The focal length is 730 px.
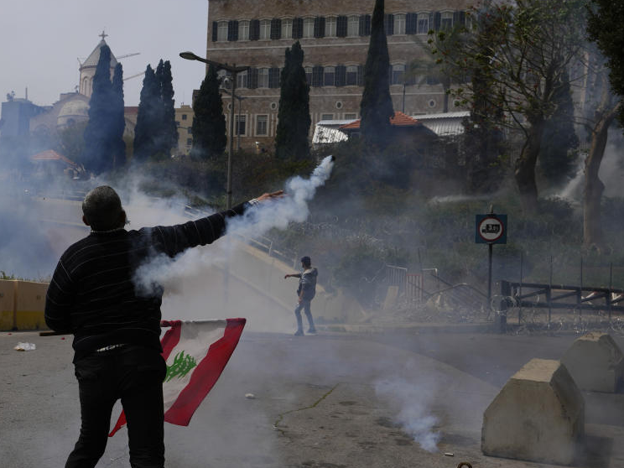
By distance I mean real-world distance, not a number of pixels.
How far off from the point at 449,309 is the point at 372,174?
54.4 feet

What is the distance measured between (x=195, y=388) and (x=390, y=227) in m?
22.3

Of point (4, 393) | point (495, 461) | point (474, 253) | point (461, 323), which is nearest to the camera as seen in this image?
point (495, 461)

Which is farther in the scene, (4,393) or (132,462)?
(4,393)

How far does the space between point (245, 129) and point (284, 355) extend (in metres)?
53.8

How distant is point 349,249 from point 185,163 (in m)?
14.9

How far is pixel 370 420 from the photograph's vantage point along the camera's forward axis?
7.46 m

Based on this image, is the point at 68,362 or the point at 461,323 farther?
the point at 461,323

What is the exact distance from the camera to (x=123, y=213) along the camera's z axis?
409 cm

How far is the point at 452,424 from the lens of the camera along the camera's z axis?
24.3 feet

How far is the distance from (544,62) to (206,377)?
913 inches

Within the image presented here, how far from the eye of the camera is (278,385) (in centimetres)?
915

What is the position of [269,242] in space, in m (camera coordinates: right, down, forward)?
(-1.48, 0.31, 25.39)

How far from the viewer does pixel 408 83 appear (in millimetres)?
58745

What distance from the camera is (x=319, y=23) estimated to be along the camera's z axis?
203 ft

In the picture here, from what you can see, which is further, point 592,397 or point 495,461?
point 592,397

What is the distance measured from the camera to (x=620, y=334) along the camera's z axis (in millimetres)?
17224

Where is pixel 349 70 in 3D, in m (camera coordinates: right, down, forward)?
(3.13, -13.75, 60.82)

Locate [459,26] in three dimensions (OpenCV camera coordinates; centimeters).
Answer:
(527, -744, 2603)

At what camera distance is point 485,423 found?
20.7ft

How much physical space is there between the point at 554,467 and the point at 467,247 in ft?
63.9

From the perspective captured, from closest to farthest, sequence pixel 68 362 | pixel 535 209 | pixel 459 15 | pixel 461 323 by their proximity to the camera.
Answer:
1. pixel 68 362
2. pixel 461 323
3. pixel 535 209
4. pixel 459 15

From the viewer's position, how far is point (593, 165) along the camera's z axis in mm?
25573
